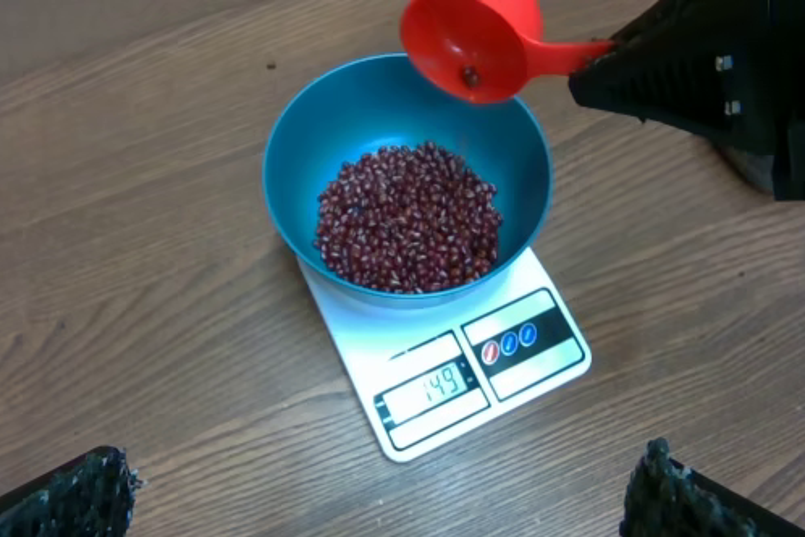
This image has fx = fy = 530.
**How far am I from the white scale at (451, 363), measured at the fingertips? (in centimetres)**
25 centimeters

**Which of the red scoop at (479, 50) and the blue bowl at (372, 105) is closer to the fingertips of the robot arm?**
the red scoop

